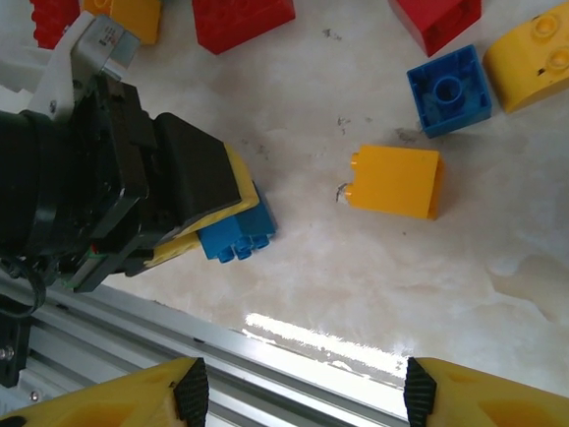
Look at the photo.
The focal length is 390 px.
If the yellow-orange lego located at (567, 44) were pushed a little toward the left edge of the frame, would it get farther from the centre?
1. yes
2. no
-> 2
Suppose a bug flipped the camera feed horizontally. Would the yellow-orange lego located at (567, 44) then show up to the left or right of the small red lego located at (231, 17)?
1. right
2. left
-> 2
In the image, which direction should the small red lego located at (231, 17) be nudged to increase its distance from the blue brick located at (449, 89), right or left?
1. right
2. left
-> 2
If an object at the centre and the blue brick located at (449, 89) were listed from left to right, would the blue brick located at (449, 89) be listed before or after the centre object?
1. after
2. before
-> 1
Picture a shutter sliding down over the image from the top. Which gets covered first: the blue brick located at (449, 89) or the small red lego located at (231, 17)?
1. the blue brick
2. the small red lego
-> 2
